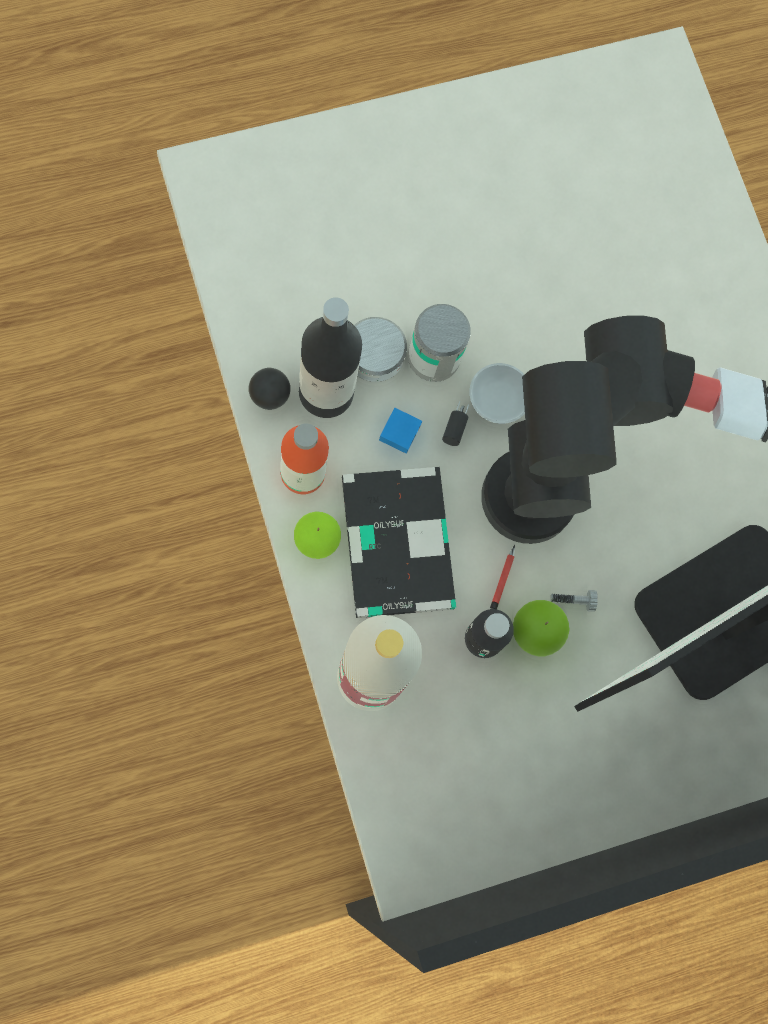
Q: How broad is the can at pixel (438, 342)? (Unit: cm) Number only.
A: 7
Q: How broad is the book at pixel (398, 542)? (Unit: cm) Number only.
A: 13
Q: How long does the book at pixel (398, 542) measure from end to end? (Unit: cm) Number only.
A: 19
